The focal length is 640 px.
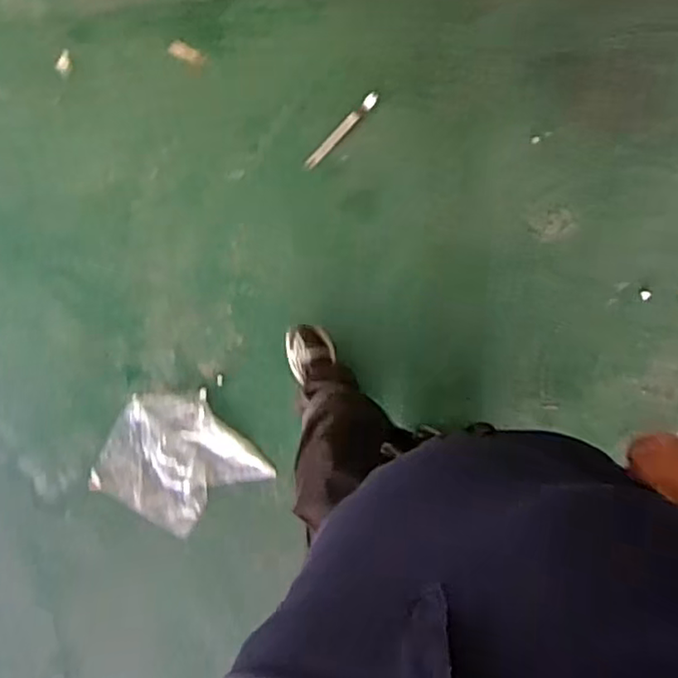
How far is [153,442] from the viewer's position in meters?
1.610

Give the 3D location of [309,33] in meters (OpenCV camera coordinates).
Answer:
(-0.075, -0.776, 1.614)

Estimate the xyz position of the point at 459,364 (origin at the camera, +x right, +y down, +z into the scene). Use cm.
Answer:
(29.8, 6.2, 156.9)

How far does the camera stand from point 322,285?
5.325 ft

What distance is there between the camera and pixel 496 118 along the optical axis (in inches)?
60.38

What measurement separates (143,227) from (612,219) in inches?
44.82

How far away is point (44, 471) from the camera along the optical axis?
166.3cm

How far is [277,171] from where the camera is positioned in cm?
159.0

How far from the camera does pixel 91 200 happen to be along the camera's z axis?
5.546 ft

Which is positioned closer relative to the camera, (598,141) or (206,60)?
(598,141)

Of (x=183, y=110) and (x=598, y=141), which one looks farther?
(x=183, y=110)

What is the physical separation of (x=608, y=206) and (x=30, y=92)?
1.561 meters

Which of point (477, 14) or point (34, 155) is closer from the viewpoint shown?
point (477, 14)

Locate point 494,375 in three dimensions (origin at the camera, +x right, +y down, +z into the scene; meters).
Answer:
(0.380, 0.088, 1.553)

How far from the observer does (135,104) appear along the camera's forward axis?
170.0 centimetres

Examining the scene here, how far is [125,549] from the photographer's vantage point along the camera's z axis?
1.611 meters

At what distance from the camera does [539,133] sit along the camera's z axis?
1.509 metres

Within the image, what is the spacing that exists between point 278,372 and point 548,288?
698mm

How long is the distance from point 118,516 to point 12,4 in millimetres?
1416

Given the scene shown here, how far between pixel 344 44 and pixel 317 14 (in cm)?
9.8

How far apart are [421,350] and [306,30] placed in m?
0.861
